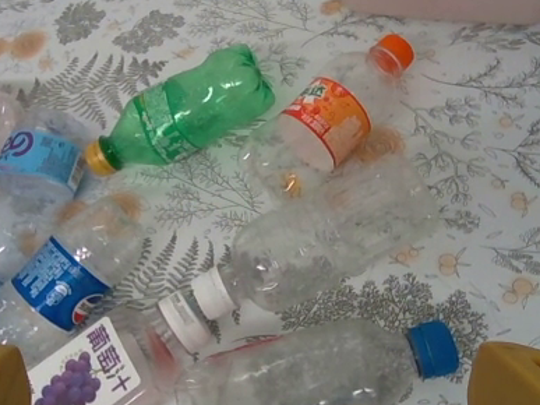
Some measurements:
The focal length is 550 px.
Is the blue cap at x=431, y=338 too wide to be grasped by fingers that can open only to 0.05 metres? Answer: Nope.
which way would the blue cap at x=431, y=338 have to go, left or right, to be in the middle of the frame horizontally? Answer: Left.
